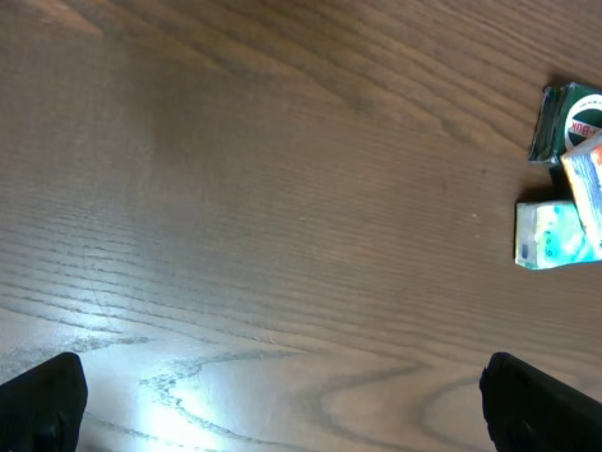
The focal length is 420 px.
Operator: What's the image-vertical offset of the green pack located at (580, 110) from the gripper's line in the wrist camera? (in mm) Number only. Positive means up.
Robot: +17
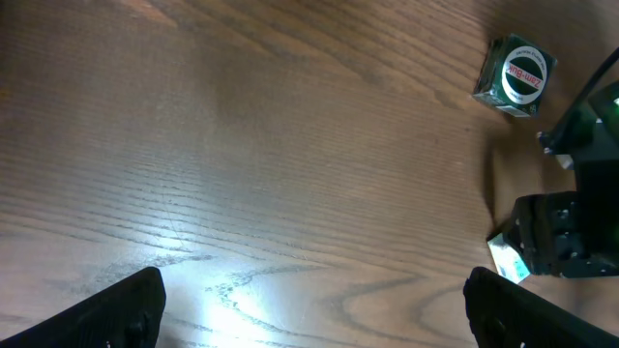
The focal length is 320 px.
Operator: What's the image-vertical offset of the green box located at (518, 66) from the gripper's line in the wrist camera? (in mm) Number only. Use signs: + is up.
Robot: +34
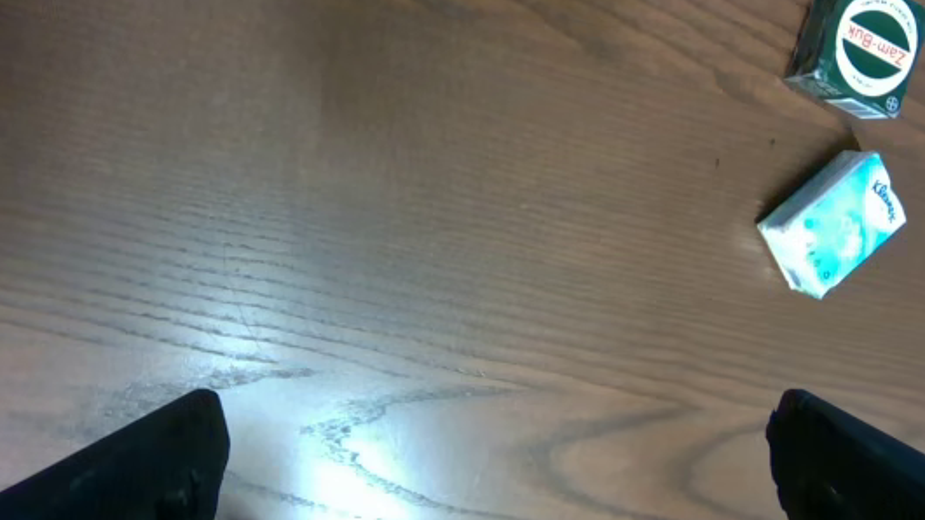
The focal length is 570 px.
Operator: What's the image-vertical offset of the green pack from the gripper's line in the wrist camera? (in mm) Number only. Count up as positive.
Robot: +18
